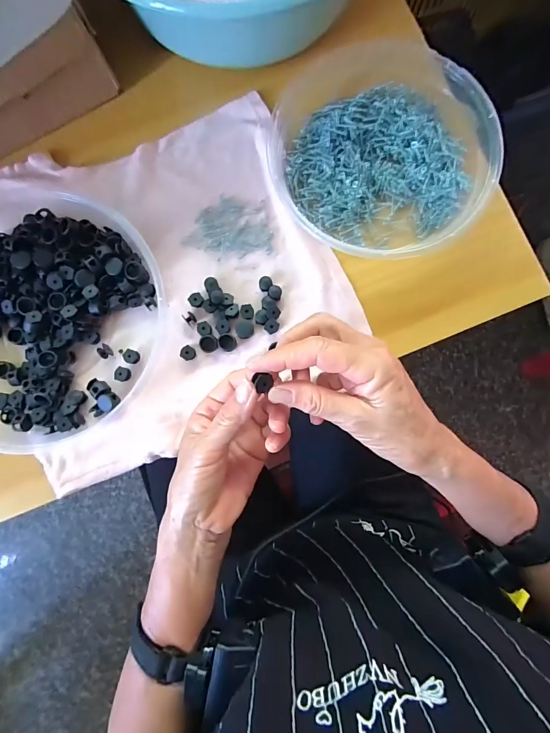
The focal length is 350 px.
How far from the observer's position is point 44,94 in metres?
0.328

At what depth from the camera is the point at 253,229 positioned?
34.1cm

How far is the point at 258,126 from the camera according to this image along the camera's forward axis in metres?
0.350

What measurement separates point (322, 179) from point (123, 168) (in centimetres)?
20.0

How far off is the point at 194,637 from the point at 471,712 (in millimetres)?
187

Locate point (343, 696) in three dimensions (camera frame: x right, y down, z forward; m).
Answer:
(0.039, 0.189, 0.198)

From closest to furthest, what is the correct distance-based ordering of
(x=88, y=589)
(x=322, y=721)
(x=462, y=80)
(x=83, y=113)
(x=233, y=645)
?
1. (x=322, y=721)
2. (x=233, y=645)
3. (x=462, y=80)
4. (x=83, y=113)
5. (x=88, y=589)

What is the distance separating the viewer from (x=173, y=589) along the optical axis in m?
0.258

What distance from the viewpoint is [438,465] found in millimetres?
228

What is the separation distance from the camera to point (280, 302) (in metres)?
0.337

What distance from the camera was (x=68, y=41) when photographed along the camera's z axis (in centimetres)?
29.9

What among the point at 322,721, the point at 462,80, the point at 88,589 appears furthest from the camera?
the point at 88,589

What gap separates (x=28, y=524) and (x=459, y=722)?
0.966 m

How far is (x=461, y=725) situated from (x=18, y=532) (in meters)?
0.987

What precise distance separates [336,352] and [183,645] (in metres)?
0.247

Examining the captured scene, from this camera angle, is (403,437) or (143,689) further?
(143,689)

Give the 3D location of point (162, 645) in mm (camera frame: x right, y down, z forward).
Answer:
(-84, 207, 256)

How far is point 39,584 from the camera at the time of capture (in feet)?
2.668

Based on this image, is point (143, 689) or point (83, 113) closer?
point (143, 689)

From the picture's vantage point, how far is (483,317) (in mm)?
330

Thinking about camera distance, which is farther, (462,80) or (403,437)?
(462,80)

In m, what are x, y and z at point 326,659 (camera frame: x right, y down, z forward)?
(0.034, 0.194, 0.229)

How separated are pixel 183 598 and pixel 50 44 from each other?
46.7cm
